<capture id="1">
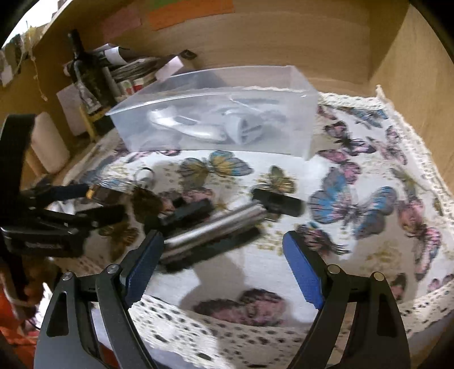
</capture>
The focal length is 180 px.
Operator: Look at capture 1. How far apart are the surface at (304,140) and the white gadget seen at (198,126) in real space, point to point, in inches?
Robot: About 4.4 in
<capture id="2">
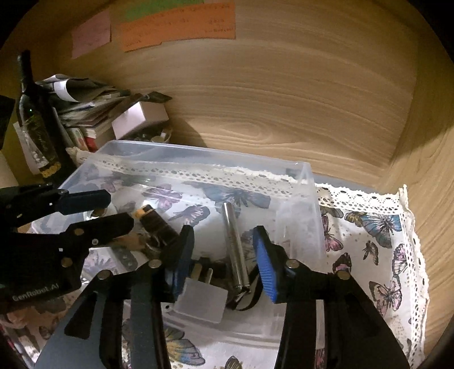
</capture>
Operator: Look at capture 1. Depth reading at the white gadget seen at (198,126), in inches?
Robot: About 7.1 in
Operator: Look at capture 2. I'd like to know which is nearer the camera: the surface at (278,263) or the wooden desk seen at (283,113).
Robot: The surface at (278,263)
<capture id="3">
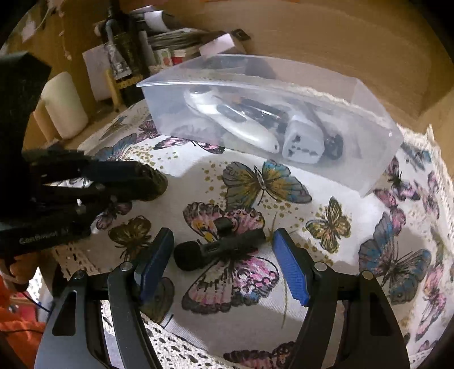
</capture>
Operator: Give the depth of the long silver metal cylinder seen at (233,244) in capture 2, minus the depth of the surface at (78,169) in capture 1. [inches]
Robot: -2.6 in
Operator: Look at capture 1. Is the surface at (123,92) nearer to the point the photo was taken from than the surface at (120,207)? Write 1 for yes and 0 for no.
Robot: 0
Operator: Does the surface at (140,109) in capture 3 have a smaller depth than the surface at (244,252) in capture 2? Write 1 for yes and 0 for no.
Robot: 0
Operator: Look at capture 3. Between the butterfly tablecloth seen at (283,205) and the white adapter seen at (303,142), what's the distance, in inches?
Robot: About 2.1 in
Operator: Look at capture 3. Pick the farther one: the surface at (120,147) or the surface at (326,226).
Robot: The surface at (120,147)
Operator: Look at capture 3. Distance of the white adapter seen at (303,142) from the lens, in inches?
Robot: About 5.1 in
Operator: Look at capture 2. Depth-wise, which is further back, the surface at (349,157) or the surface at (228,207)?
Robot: The surface at (349,157)
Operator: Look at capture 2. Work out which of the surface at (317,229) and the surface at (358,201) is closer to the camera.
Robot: The surface at (317,229)
